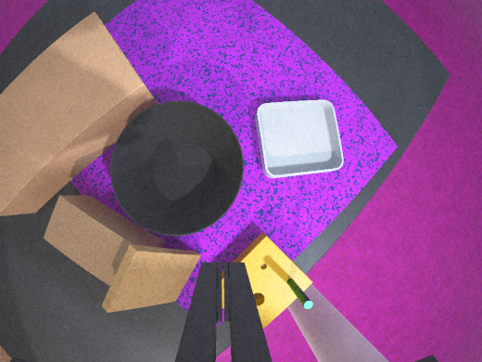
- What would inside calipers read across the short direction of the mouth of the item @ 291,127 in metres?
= 0.07
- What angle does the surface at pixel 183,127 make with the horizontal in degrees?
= 60
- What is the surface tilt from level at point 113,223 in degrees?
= 90
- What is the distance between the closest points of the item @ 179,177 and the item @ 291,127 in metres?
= 0.03
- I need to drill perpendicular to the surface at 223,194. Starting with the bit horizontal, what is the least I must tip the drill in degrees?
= 27
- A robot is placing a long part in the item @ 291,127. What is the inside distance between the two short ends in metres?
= 0.08
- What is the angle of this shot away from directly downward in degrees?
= 5
